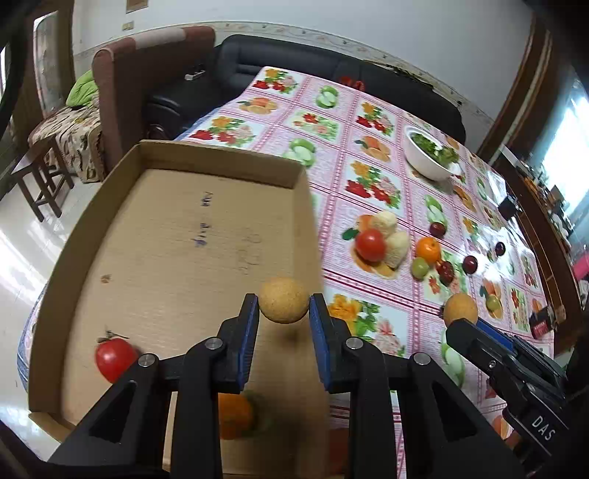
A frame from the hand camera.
Q1. Using depth, how far is the bowl near 427,158 from the box near 177,236?
[1] 41.1 cm
[2] 58.6 cm
[3] 28.9 cm
A1. 1

Q2. Point 274,56 is further than the bowl near 427,158 by how much?
[1] 124.1 cm
[2] 77.2 cm
A2. 2

Q3. Estimate how far from the lens the tomato near 371,245 is.
[1] 21.8 cm
[2] 5.2 cm
[3] 10.7 cm
A3. 1

Q4. Would you say the sofa near 280,59 or point 245,266 is farther from the camera?
[1] point 245,266
[2] the sofa near 280,59
A4. 2

Q5. Farther one, the box near 177,236 or point 435,203?
[1] point 435,203
[2] the box near 177,236
A5. 1

Q6. Distance from camera: which is greater, point 381,348 or point 136,173?
[1] point 381,348
[2] point 136,173
A6. 2

